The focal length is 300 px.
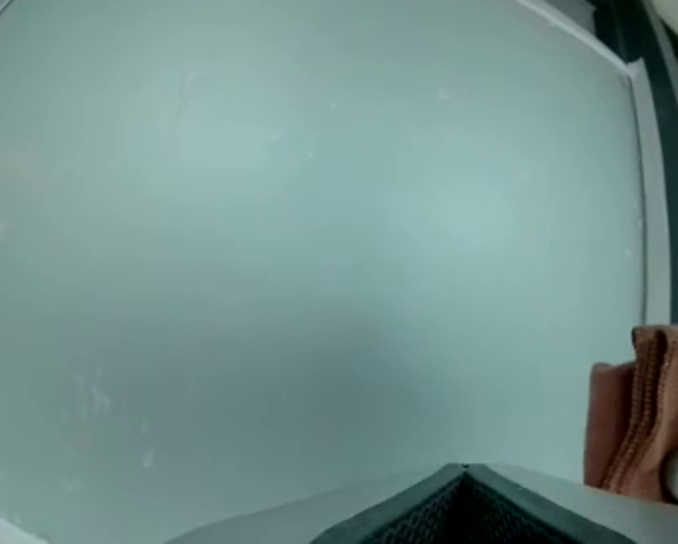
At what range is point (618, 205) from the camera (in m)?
0.406

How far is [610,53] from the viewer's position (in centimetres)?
50.9

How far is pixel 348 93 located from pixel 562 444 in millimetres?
598

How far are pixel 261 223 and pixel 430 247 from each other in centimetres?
20.2

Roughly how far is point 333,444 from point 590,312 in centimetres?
42.2

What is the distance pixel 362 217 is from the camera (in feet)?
1.235

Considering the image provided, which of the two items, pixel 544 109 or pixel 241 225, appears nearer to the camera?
pixel 241 225

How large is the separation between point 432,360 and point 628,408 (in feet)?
0.826

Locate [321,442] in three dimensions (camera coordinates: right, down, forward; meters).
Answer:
(-0.029, 0.186, 0.315)

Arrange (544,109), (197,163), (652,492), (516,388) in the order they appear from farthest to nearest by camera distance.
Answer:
1. (544,109)
2. (197,163)
3. (516,388)
4. (652,492)

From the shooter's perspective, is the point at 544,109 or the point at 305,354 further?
the point at 544,109

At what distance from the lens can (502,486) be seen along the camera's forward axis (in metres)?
0.069

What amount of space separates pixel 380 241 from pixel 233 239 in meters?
0.168

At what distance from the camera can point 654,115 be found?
414 millimetres

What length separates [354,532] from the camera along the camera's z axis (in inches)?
2.32

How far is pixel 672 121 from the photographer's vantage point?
36.3cm

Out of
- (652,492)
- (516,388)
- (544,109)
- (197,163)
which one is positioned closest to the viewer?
(652,492)

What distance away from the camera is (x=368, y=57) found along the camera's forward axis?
17.24 inches

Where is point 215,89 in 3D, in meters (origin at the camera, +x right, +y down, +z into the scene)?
(-0.182, -0.248, 0.414)

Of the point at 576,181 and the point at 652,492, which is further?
the point at 576,181

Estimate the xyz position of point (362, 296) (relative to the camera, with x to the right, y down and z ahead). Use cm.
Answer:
(2.6, 2.7, 35.4)

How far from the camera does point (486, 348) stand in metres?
0.341

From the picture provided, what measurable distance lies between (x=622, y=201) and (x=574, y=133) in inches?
6.51
